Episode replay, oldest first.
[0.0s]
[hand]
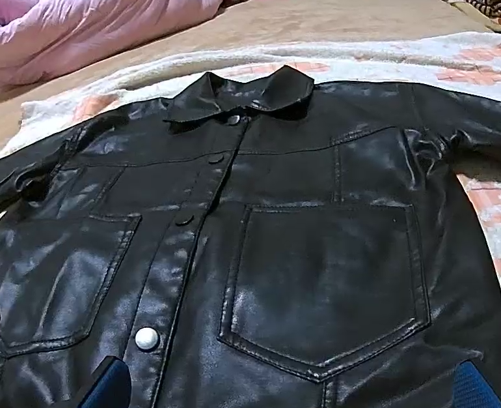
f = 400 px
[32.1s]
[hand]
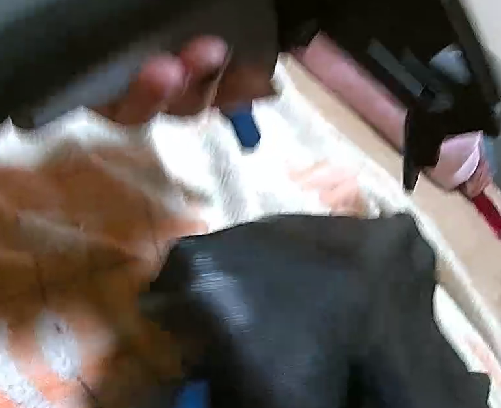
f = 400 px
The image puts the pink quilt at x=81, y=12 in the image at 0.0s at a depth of 102.7 cm.
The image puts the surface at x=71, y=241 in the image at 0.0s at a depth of 31.6 cm.
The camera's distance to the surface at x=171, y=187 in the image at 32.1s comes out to 23.8 cm.
